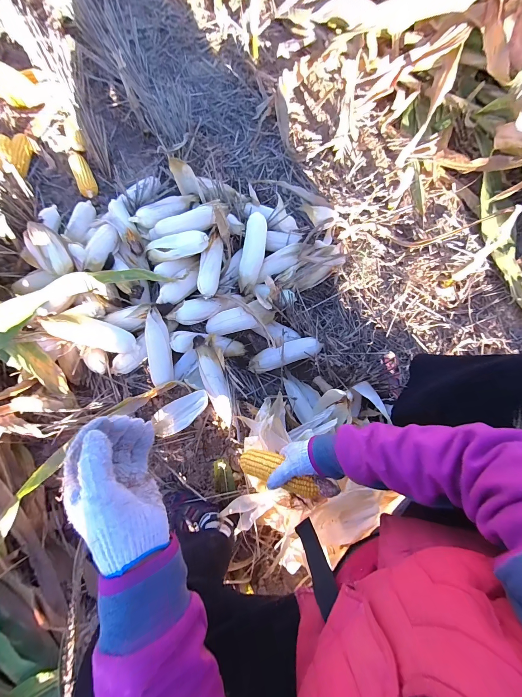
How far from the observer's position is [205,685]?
0.255 metres

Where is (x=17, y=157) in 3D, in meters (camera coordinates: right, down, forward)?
(-0.791, -0.621, 0.918)

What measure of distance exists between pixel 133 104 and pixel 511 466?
132.3 centimetres

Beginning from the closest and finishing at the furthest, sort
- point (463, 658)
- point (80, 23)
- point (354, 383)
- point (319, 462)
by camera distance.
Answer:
point (463, 658) < point (319, 462) < point (354, 383) < point (80, 23)

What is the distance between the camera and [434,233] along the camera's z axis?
0.891m

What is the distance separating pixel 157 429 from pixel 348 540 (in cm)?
51.7

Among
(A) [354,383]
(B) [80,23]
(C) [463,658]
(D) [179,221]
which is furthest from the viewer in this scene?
(B) [80,23]

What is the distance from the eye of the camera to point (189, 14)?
113.0cm

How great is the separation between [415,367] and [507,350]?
0.406 meters

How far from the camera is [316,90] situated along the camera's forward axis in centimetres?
103.1

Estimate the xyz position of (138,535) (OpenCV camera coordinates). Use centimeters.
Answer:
(-11.4, 17.3, 26.2)

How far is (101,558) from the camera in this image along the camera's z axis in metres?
0.248

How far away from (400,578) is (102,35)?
5.487 feet

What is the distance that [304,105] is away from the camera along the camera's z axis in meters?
1.034

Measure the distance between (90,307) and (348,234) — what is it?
2.563ft

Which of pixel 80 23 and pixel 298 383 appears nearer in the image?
pixel 298 383

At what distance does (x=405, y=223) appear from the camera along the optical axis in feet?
3.001

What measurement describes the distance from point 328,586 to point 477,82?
1.488 m

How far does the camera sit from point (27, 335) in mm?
718

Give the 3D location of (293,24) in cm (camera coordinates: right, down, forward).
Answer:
(12.0, -119.7, 104.2)

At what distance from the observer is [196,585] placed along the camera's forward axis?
18.55 inches

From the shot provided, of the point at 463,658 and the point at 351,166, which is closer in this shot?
the point at 463,658

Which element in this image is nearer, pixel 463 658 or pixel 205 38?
pixel 463 658
